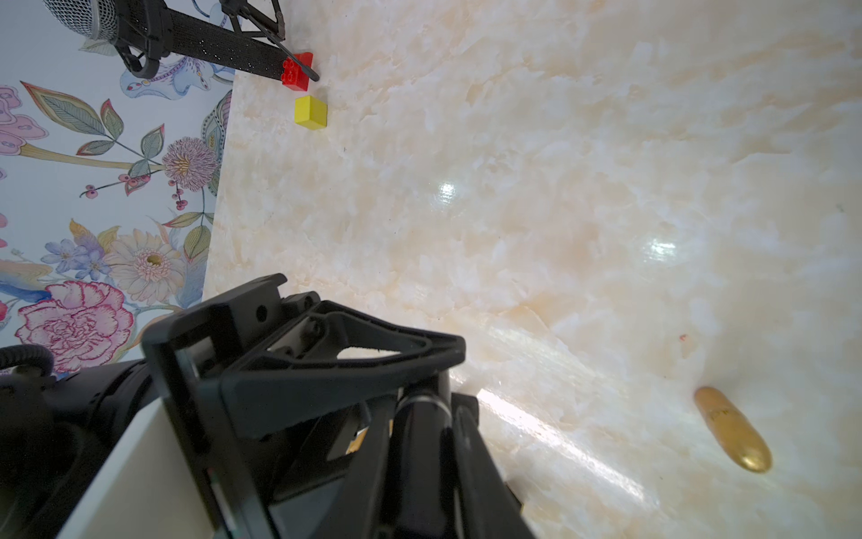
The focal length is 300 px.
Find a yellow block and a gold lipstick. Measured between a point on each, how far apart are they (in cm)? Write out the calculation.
Yellow block: pixel (311, 112), depth ≈ 38.5 cm
Gold lipstick: pixel (732, 429), depth ≈ 16.4 cm
Gap in the image plane ≈ 40.5 cm
Depth gap = 38.5 - 16.4 = 22.1 cm
Distance = √(gap in the image plane² + depth gap²) = √(40.5² + 22.1²) = 46.1 cm
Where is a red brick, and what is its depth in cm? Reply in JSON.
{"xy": [296, 70], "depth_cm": 40.9}
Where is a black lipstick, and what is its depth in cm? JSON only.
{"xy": [422, 411], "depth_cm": 8.9}
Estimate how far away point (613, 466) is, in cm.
23.8
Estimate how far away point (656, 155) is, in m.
0.22
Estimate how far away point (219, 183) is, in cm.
55.8
